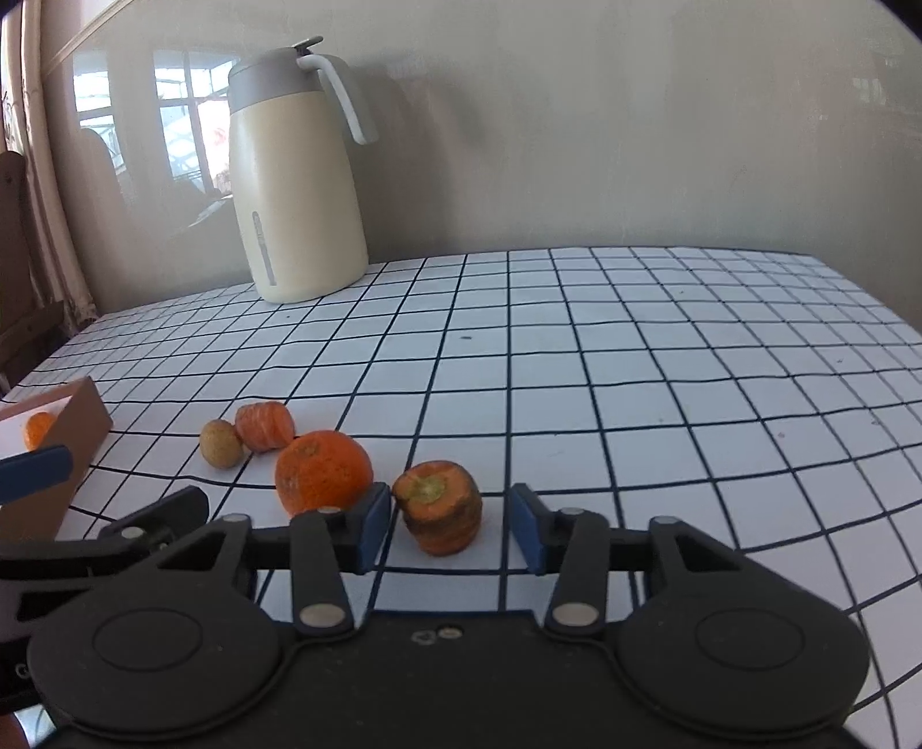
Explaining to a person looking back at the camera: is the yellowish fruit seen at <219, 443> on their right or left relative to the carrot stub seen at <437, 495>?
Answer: right
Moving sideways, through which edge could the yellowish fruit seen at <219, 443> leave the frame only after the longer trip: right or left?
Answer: right
